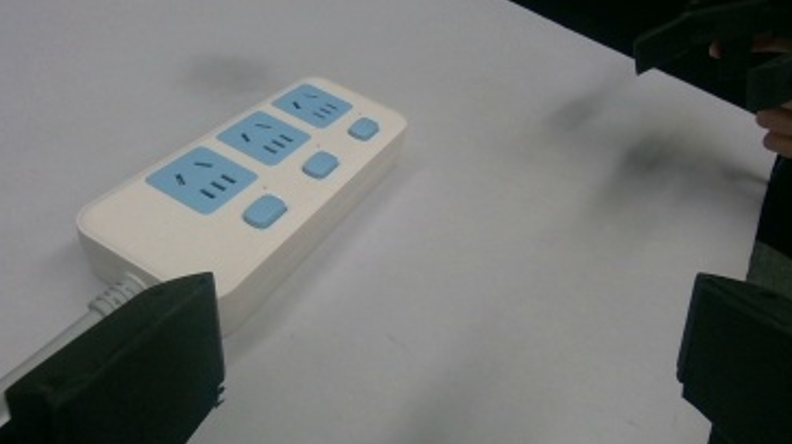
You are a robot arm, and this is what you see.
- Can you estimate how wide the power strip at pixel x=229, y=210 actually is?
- 7.3 centimeters
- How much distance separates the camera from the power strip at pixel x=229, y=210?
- 19.6 centimeters
